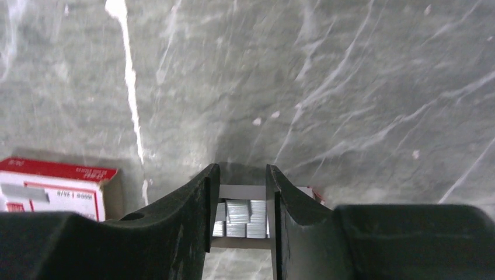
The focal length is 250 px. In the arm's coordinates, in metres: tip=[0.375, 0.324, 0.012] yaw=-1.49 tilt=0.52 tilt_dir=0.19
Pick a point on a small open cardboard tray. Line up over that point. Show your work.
Small open cardboard tray: pixel (242, 191)
Spot straight below the gripper: (242, 167)
Gap right in the image: about 0.000 m
Gap up in the image: about -0.014 m
Image right, in the arm's axes = (cos(yaw), sin(yaw)) = (cos(-1.49), sin(-1.49)) = (0.081, -0.997)
Image up, in the arm's axes = (-sin(yaw), cos(yaw)) = (0.997, 0.081)
Move = gap right * image right + gap up * image up = 0.000 * (0.081, -0.997) + (-0.014) * (0.997, 0.081) = (-0.014, -0.001) m
New position = tip + move = (0.375, 0.324) + (-0.014, -0.001) = (0.361, 0.323) m
Length of the move = sqrt((-0.014)^2 + (-0.001)^2) = 0.014 m
Lined up already (within 0.02 m)? 0.014 < 0.02, so yes
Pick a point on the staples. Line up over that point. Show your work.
Staples: pixel (244, 212)
Spot straight below the gripper: (242, 167)
Gap right in the image: about 0.002 m
Gap up in the image: about -0.025 m
Image right, in the arm's axes = (cos(yaw), sin(yaw)) = (cos(-1.49), sin(-1.49)) = (0.081, -0.997)
Image up, in the arm's axes = (-sin(yaw), cos(yaw)) = (0.997, 0.081)
Move = gap right * image right + gap up * image up = 0.002 * (0.081, -0.997) + (-0.025) * (0.997, 0.081) = (-0.025, -0.004) m
New position = tip + move = (0.375, 0.324) + (-0.025, -0.004) = (0.350, 0.320) m
Length of the move = sqrt((-0.025)^2 + (-0.004)^2) = 0.025 m
Lined up already (within 0.02 m)? 0.025 >= 0.02, so no
